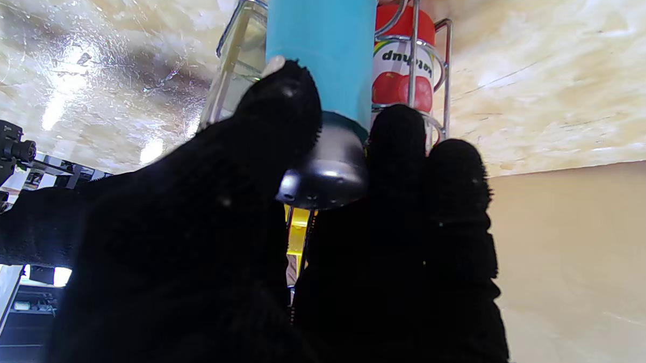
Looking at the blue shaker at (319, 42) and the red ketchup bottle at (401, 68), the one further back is the red ketchup bottle.
